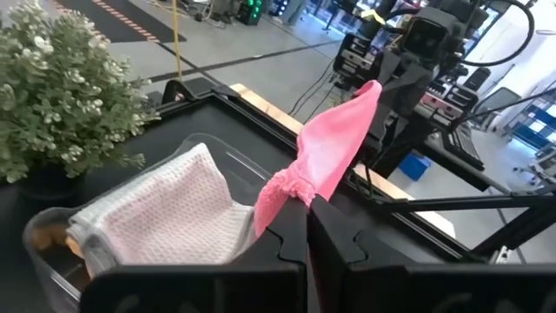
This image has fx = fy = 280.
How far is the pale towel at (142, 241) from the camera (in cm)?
32.8
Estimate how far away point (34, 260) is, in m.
0.288
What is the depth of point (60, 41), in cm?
25.2
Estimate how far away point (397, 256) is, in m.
0.061
